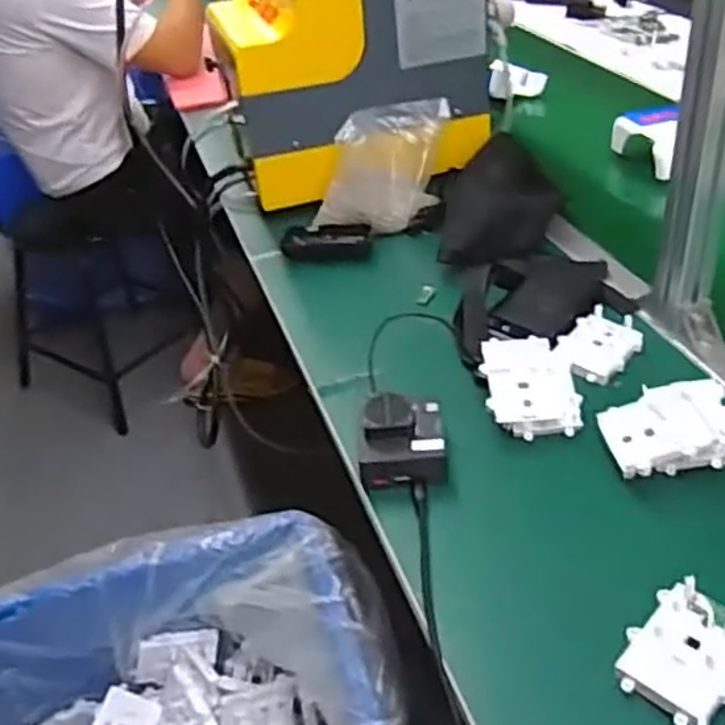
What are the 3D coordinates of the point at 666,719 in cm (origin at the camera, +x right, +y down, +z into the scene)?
(18.4, 21.3, 48.7)

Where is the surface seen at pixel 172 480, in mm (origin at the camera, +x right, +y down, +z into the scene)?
(-367, 224, 1628)

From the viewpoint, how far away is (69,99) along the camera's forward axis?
4.734 feet

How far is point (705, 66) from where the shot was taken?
61.2 centimetres

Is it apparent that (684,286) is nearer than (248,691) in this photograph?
Yes

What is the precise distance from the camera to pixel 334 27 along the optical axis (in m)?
0.900

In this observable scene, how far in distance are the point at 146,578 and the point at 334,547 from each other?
19.1 cm

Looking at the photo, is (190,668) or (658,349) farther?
(190,668)

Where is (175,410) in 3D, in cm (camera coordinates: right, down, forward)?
(-39.2, 9.5, 175.4)

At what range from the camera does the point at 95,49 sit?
140.0cm

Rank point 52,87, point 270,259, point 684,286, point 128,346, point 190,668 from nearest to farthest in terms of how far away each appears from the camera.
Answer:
point 684,286 → point 190,668 → point 270,259 → point 52,87 → point 128,346

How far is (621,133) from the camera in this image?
3.534ft

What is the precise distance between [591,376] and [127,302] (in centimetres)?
159.3

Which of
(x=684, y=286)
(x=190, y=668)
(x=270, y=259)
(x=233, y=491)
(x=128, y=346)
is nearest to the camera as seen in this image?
(x=684, y=286)

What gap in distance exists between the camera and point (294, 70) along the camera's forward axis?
92.8cm

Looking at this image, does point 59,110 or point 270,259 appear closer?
point 270,259

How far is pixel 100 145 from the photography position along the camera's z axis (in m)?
1.509

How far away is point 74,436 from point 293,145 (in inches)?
41.52

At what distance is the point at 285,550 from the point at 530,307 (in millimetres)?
348

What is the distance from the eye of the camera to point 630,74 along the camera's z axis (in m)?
1.415

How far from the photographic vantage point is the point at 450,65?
977mm

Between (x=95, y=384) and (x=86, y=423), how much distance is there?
0.091m

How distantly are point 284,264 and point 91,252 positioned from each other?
98.5 cm
